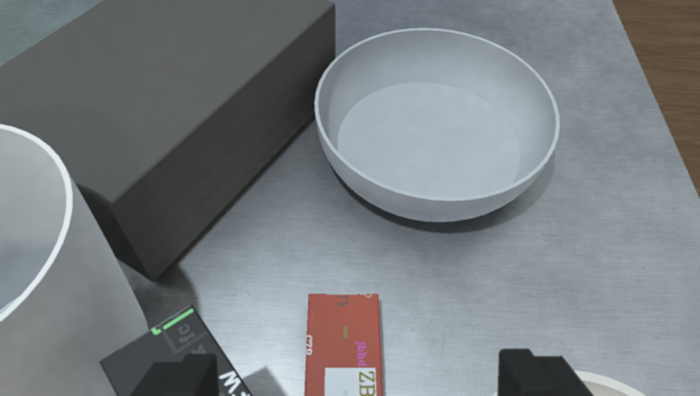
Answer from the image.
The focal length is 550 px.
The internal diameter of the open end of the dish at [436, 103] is 5 inches.
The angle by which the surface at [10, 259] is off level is 86°.
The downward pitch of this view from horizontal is 54°.
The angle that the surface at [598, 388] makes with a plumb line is 7°.
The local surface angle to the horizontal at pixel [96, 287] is 87°.
